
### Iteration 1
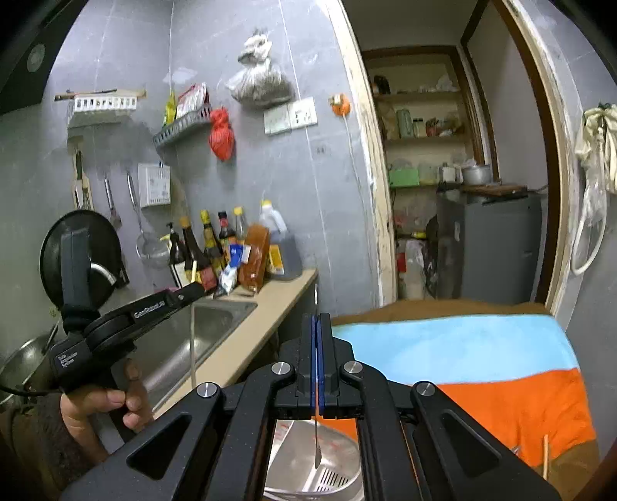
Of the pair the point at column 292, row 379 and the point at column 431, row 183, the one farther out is the point at column 431, row 183.

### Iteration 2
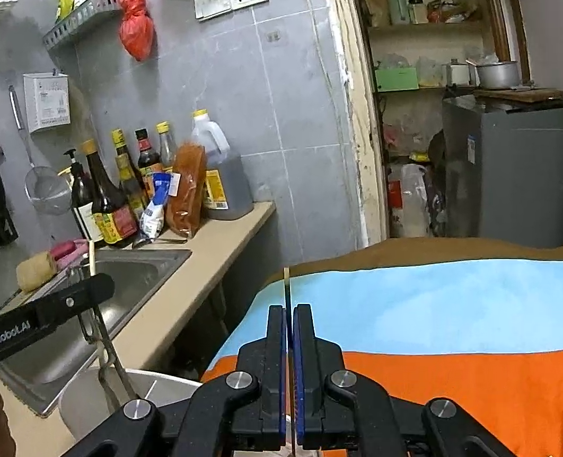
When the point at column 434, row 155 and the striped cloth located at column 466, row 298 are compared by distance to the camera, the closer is the striped cloth located at column 466, row 298.
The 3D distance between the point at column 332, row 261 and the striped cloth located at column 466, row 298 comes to 0.21 m.

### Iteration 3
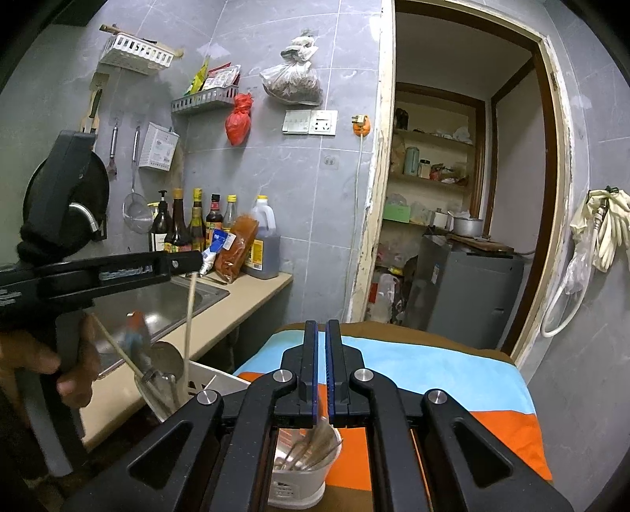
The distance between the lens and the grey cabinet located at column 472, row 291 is 0.99 m.

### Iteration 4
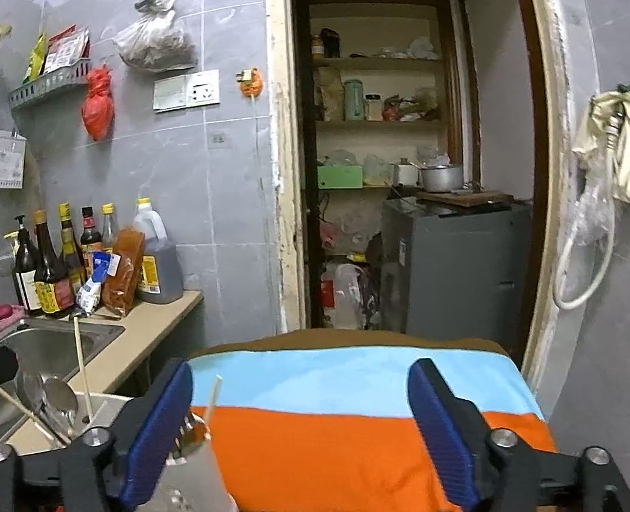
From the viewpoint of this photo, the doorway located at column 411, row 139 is 2.03 m away.
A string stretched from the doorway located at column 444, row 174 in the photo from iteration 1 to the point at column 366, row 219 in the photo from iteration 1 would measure 1.29 m.
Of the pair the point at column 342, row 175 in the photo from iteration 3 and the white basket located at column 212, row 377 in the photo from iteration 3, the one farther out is the point at column 342, row 175 in the photo from iteration 3.
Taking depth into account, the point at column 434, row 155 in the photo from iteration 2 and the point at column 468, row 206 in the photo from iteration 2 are 0.48 m apart.
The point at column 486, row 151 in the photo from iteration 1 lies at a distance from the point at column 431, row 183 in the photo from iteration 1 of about 0.55 m.
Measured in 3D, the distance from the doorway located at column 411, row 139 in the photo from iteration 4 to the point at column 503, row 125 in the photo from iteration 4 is 0.70 m.
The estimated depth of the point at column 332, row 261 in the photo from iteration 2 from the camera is 0.49 m.
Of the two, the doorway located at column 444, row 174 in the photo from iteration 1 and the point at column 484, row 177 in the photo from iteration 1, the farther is the doorway located at column 444, row 174 in the photo from iteration 1.
